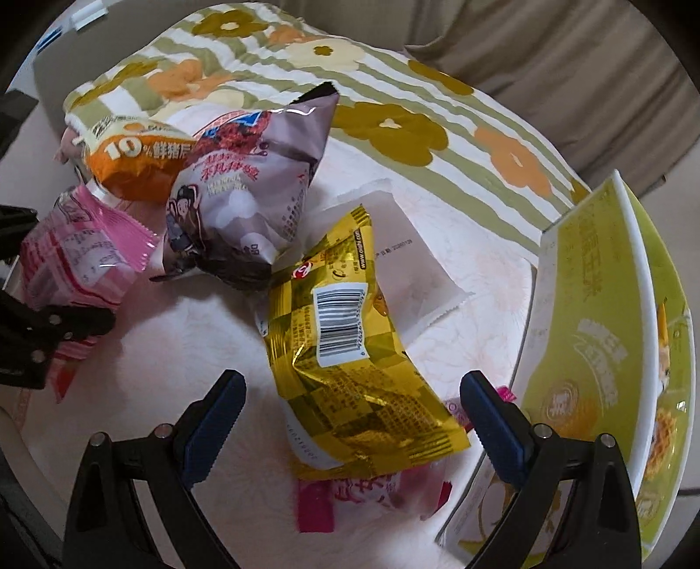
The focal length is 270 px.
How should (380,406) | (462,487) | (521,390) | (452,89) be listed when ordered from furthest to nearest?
(452,89) > (521,390) > (462,487) > (380,406)

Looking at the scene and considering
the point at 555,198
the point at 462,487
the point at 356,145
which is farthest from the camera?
the point at 555,198

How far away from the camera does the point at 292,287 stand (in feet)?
0.352

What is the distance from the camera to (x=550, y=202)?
0.583 meters

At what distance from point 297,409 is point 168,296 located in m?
0.117

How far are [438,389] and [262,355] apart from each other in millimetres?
109

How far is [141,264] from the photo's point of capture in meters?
0.103

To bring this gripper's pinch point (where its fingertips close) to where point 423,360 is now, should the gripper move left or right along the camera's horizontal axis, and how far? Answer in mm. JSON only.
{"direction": "right", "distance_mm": 45}

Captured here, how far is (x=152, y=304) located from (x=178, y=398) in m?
0.063

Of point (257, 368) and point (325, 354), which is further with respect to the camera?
point (257, 368)

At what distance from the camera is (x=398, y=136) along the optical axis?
0.523 metres

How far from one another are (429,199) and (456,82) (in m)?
0.941

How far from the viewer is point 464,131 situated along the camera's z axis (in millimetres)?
603

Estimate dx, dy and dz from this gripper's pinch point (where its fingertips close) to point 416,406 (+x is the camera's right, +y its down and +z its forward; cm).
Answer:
(2.3, 0.4, -3.9)

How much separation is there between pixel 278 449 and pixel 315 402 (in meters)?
0.065

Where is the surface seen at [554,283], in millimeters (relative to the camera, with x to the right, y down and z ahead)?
(172, -11, 178)

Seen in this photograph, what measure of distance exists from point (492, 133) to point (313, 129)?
0.810 metres

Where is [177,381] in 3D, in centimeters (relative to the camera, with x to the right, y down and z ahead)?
(-10.2, 5.0, 12.9)

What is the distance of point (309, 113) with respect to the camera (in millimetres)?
117

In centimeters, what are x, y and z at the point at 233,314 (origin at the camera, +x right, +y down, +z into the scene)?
(-7.0, 1.0, 15.0)

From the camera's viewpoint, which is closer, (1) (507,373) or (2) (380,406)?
(2) (380,406)

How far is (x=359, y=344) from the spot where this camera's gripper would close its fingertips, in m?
0.036

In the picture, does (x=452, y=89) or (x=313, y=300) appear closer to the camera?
(x=313, y=300)

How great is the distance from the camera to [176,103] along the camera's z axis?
420 millimetres

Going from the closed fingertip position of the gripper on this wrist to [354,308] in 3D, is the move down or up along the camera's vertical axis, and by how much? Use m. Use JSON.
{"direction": "up", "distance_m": 0.032}

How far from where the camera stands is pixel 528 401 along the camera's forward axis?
142 mm

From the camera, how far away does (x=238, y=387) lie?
0.098m
